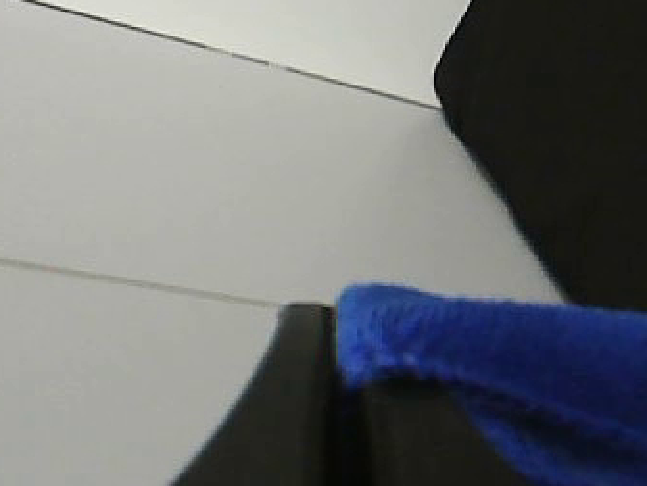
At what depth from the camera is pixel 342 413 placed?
0.341 ft

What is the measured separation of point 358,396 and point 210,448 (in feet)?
0.060

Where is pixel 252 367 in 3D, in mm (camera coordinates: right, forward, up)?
(-45, 612, -77)

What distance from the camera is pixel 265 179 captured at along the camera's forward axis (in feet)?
2.659

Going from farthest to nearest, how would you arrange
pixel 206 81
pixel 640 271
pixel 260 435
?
pixel 206 81 > pixel 640 271 > pixel 260 435

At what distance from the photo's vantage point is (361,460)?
96 mm

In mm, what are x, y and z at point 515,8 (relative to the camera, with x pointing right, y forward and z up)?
(205, 985, 249)

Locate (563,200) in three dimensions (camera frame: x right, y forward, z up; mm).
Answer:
(219, 864, 39)

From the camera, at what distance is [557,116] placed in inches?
35.15

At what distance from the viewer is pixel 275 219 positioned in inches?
30.01

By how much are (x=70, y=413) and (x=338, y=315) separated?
17.50 inches

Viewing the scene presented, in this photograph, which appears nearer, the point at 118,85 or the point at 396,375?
the point at 396,375

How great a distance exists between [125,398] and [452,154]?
54.9cm

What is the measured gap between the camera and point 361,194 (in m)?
0.856

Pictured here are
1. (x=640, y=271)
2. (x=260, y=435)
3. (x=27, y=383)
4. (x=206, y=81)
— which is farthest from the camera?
(x=206, y=81)

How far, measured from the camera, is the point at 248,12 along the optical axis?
0.973m

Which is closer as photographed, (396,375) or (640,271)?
(396,375)

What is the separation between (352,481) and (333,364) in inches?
0.47

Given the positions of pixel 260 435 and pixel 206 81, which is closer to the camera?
pixel 260 435

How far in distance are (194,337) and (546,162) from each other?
429 millimetres

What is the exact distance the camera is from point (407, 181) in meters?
0.914

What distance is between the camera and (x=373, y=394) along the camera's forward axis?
0.313 feet

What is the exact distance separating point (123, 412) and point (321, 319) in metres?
0.452
